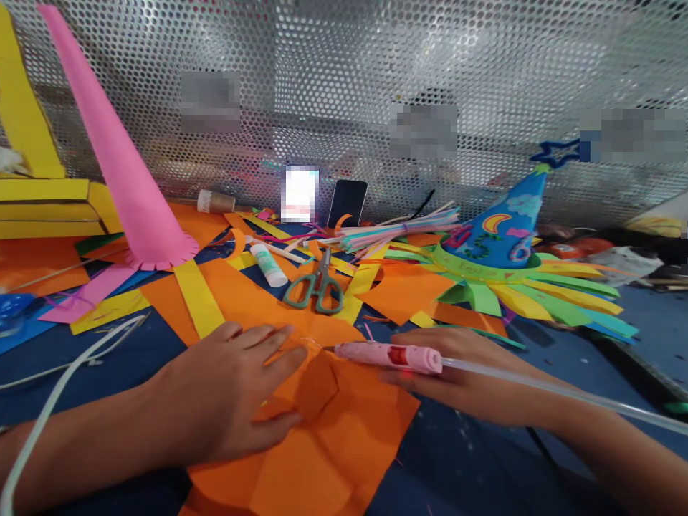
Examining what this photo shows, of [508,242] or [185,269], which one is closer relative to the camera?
[185,269]

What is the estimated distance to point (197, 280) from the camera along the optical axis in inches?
12.12

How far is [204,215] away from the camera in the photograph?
451 mm

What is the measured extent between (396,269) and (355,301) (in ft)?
0.351

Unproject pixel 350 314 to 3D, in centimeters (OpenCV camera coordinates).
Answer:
(0.7, 10.6, 32.8)

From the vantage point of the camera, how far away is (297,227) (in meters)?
0.506

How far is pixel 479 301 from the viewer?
1.129ft

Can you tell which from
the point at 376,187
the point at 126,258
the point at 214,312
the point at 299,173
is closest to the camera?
the point at 214,312

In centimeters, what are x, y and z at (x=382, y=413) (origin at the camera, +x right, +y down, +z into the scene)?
(3.4, 19.7, 22.8)

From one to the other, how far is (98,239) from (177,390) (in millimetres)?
406

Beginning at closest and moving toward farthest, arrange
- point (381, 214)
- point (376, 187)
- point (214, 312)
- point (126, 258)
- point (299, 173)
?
point (214, 312)
point (126, 258)
point (299, 173)
point (376, 187)
point (381, 214)

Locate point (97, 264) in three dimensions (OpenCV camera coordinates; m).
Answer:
(-0.394, 0.014, 0.289)

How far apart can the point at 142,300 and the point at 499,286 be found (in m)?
0.529

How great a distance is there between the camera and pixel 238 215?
0.471 meters

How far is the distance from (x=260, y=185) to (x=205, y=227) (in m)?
0.179

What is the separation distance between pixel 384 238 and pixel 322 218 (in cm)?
16.1

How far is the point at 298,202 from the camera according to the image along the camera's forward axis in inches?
18.46

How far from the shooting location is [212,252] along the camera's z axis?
375 millimetres

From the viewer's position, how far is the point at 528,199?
1.155 feet

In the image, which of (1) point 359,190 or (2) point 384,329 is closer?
(2) point 384,329

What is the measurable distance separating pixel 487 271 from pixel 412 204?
255 mm

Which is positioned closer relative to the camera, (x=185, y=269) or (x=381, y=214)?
(x=185, y=269)

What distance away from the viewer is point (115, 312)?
0.239m
